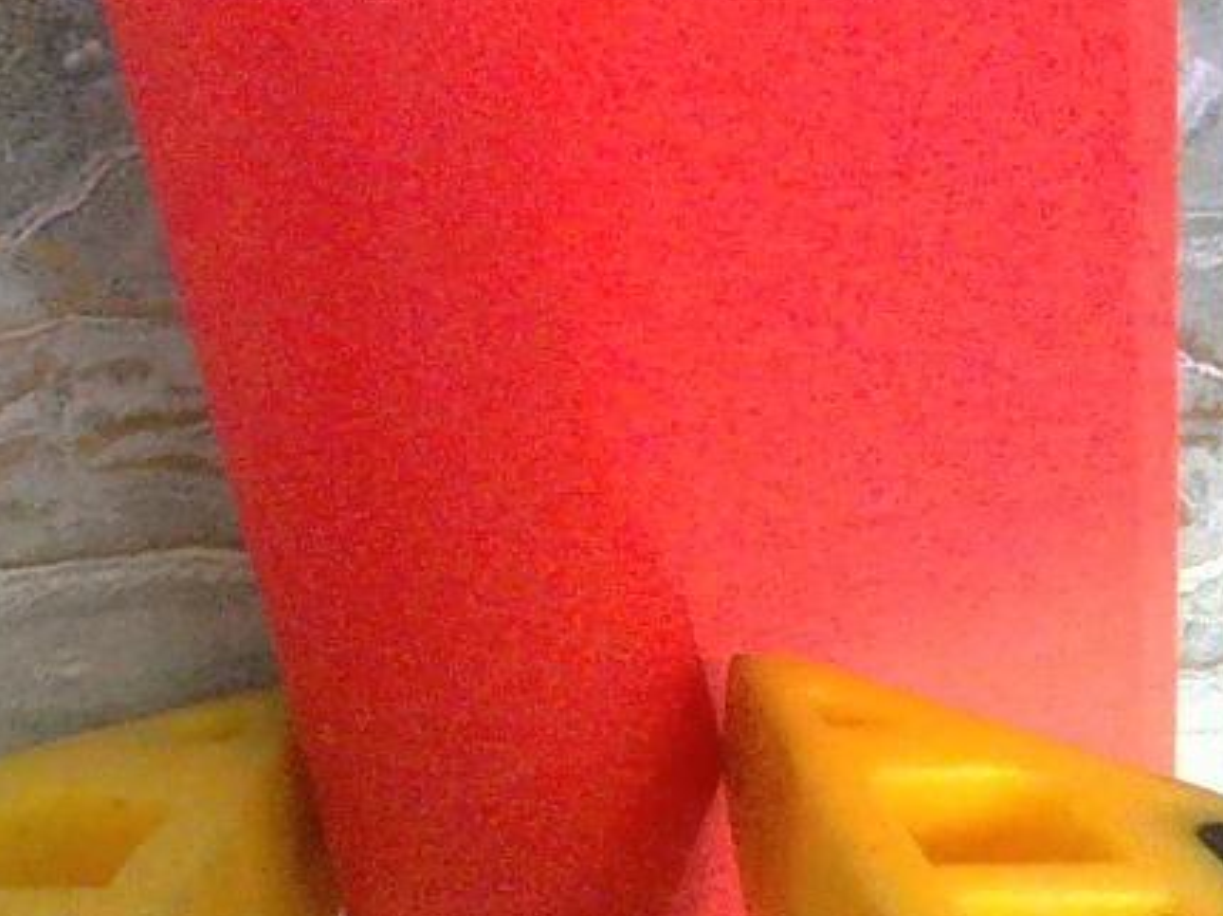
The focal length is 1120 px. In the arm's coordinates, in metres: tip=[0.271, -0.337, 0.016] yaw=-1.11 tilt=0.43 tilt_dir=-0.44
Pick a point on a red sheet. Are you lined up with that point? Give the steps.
Red sheet: pixel (644, 21)
Where the gripper would land: (519, 720)
Error right in the picture ≈ 0.008 m
Error up in the picture ≈ 0.056 m
Picture right, in the arm's axes = (cos(yaw), sin(yaw)) = (cos(-1.11), sin(-1.11)) = (0.445, -0.896)
Picture up, in the arm's axes = (-sin(yaw), cos(yaw)) = (0.896, 0.445)
Move = error right * picture right + error up * picture up = 0.008 * (0.445, -0.896) + 0.056 * (0.896, 0.445) = (0.054, 0.018) m
New position = tip + move = (0.271, -0.337) + (0.054, 0.018) = (0.325, -0.319) m
Distance to move = sqrt(0.054^2 + 0.018^2) = 0.057 m
Lined up (within 0.02 m)? 0.057 >= 0.02, so no
